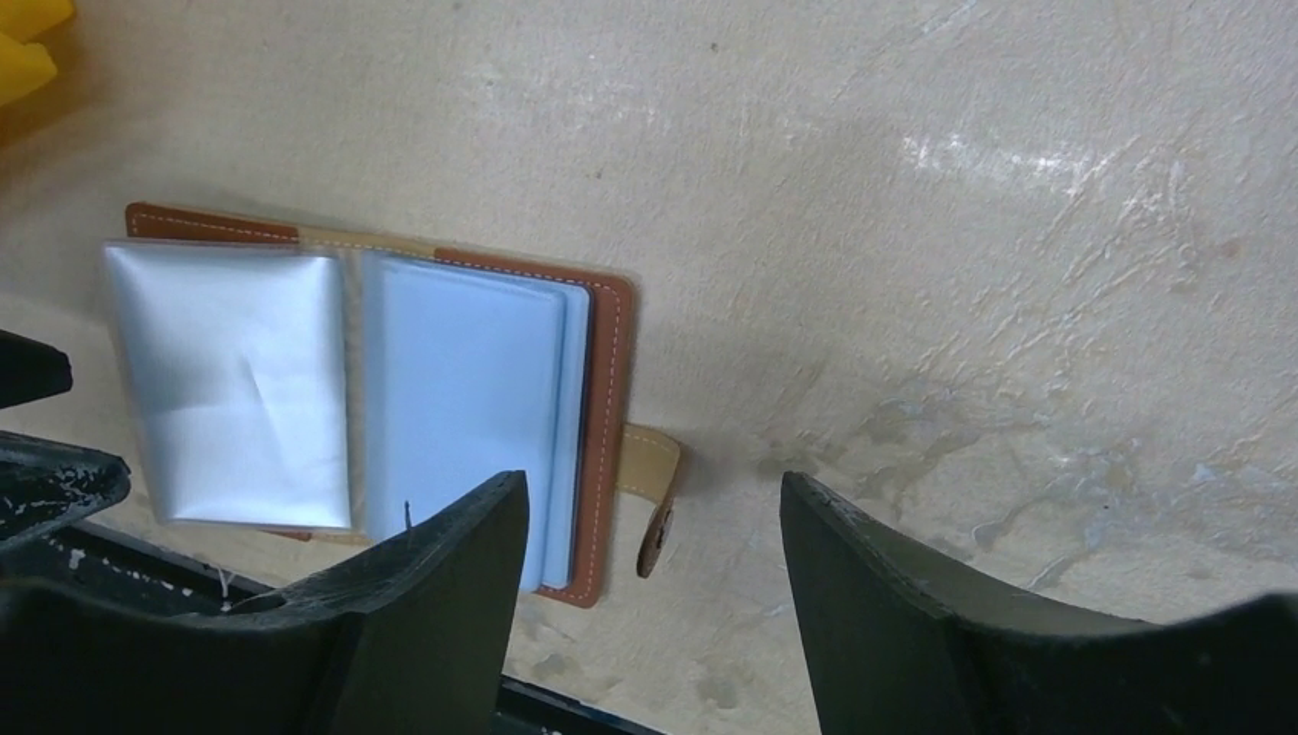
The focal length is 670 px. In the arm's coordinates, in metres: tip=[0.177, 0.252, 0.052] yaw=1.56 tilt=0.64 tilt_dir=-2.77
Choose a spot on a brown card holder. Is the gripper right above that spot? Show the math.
Brown card holder: pixel (628, 452)
Going straight down, the gripper lands at: (694, 437)
Offset right in the image ≈ -0.019 m
Offset up in the image ≈ -0.006 m
Image right, in the arm's axes = (cos(yaw), sin(yaw)) = (cos(1.56), sin(1.56)) = (0.011, 1.000)
Image up, in the arm's axes = (-sin(yaw), cos(yaw)) = (-1.000, 0.011)
Move = offset right * image right + offset up * image up = -0.019 * (0.011, 1.000) + (-0.006) * (-1.000, 0.011) = (0.006, -0.019) m
Target = tip + move = (0.177, 0.252) + (0.006, -0.019) = (0.183, 0.233) m
Length of the move = sqrt(0.006^2 + (-0.019)^2) = 0.01992 m
Lined up (within 0.02 m)? 0.01992 < 0.02, so yes
